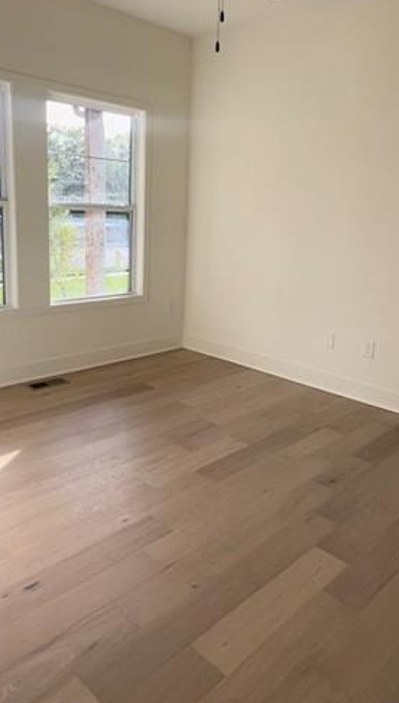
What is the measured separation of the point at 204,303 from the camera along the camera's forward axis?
14.9 ft

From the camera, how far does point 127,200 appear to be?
4.19 meters

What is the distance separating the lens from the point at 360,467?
2.65 m

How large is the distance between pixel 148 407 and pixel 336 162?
2138mm

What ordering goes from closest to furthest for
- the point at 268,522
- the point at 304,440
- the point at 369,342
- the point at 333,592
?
the point at 333,592 < the point at 268,522 < the point at 304,440 < the point at 369,342

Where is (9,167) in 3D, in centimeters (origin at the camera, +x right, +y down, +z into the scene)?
(-129, -126, 332)

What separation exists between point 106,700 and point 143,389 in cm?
235

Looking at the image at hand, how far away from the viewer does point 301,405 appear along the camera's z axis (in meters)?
3.46

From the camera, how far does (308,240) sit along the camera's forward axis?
3683mm

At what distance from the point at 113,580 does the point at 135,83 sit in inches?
140

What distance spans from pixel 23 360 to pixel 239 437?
1783 millimetres

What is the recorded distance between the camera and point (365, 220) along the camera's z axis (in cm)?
334

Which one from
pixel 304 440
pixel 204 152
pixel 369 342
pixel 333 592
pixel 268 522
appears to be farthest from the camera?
pixel 204 152

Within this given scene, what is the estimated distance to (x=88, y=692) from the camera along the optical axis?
1462 millimetres

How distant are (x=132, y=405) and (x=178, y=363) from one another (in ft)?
3.28

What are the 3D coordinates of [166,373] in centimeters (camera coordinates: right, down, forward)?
(-26, 16, 404)

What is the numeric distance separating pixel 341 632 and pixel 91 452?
5.08 feet

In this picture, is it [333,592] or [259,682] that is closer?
[259,682]

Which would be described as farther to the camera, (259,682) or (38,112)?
(38,112)

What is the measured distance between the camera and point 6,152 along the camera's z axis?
10.9 feet

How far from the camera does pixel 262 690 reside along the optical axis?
1.47 m

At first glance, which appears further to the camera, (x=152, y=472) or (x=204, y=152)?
(x=204, y=152)

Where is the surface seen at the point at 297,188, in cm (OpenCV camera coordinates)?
(74, -124, 367)
